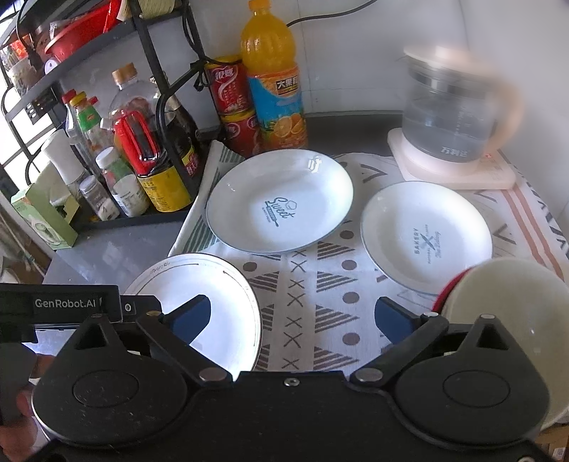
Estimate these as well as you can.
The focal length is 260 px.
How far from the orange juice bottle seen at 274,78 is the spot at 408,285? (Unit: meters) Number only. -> 0.327
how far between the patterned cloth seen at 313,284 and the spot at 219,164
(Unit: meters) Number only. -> 0.244
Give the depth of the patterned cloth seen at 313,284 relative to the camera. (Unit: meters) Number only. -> 0.298
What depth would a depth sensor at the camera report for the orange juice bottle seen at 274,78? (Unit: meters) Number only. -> 0.332
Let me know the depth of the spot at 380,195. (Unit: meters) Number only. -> 0.330
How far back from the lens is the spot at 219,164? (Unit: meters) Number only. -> 0.402
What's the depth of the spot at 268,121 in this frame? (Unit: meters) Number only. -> 0.393
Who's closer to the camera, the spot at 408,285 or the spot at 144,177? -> spot at 408,285
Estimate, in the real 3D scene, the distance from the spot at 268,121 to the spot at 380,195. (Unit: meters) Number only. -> 0.211
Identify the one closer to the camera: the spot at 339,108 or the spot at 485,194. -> spot at 485,194
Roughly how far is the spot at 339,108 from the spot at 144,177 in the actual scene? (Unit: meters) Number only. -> 0.365
